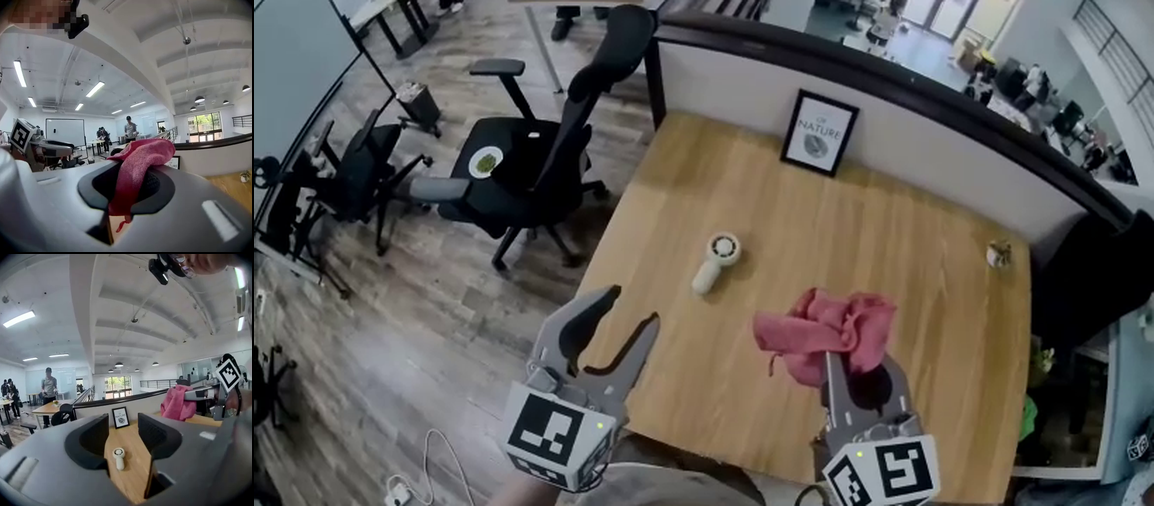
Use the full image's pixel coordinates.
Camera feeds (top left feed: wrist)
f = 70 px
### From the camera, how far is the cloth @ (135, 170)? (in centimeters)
Approximately 7.7 cm

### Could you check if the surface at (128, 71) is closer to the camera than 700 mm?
No

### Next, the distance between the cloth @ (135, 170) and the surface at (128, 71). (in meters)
Approximately 1.363 m

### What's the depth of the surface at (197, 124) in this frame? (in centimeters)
Approximately 453.0 cm

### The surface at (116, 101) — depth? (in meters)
Approximately 5.735 m

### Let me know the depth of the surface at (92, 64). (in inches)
Approximately 83.7 in

